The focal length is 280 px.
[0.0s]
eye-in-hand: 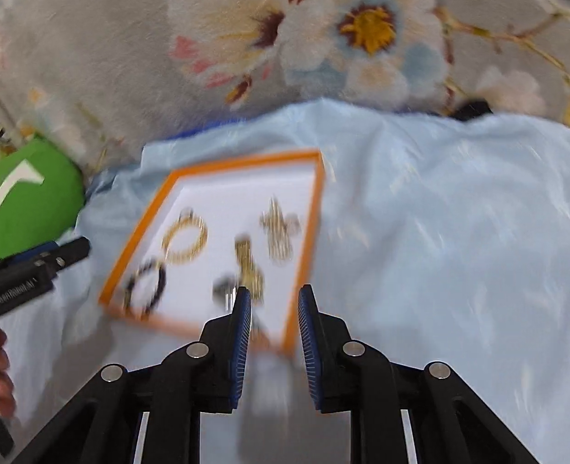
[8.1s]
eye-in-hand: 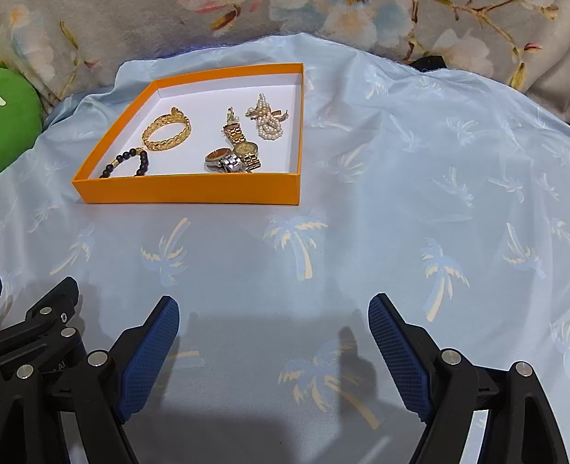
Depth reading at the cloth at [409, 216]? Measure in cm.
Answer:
19.3 centimeters.
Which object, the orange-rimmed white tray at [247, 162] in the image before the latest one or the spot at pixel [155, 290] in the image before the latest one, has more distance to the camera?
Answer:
The orange-rimmed white tray at [247, 162] in the image before the latest one.
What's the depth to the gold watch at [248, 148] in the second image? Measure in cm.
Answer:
24.4 centimeters.
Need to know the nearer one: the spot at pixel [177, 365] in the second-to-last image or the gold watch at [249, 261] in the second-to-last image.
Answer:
The spot at pixel [177, 365] in the second-to-last image.
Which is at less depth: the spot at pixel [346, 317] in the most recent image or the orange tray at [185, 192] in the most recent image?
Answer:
The spot at pixel [346, 317] in the most recent image.
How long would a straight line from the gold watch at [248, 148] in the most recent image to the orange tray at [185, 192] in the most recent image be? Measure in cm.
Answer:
7.4 centimeters.
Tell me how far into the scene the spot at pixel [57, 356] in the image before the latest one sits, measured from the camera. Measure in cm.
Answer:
22.6 centimeters.
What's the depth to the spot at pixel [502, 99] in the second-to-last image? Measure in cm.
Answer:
28.3 centimeters.
